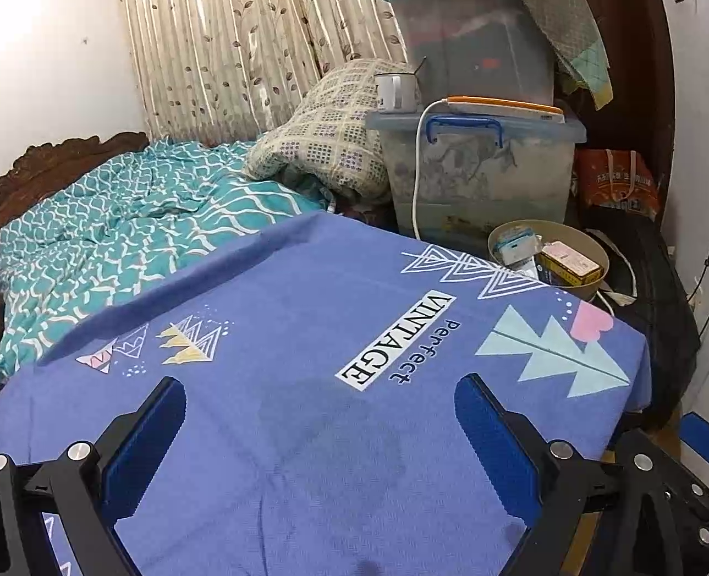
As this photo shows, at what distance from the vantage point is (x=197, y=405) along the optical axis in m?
0.310

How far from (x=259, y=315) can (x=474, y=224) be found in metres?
0.496

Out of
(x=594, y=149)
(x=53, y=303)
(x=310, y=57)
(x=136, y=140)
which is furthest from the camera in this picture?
(x=136, y=140)

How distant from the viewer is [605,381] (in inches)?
9.72

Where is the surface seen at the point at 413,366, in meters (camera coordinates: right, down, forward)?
(0.058, 0.075, 0.318)

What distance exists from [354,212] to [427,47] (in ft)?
1.495

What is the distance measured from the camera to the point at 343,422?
276 millimetres

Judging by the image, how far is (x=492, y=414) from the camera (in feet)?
0.291

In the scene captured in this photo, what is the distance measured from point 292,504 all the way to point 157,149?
244.6cm

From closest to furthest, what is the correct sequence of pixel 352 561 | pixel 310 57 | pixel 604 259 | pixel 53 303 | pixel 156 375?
pixel 352 561
pixel 156 375
pixel 604 259
pixel 53 303
pixel 310 57

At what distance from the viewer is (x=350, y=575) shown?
0.162 meters

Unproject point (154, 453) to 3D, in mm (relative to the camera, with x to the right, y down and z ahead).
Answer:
(-57, 49, 78)

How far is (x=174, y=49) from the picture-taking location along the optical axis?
1.485 m

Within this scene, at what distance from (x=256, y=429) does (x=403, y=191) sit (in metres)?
0.619

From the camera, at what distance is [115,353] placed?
41.4 centimetres

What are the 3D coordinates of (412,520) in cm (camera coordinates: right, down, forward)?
(4.4, 16.1, 19.3)

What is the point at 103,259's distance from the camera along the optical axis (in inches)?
32.01

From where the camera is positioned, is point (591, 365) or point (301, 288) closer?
point (591, 365)

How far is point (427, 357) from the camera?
0.325 m

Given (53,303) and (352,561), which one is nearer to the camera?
(352,561)

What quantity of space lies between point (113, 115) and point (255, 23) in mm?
1305

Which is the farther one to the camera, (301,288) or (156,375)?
(301,288)

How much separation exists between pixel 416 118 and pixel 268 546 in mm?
683
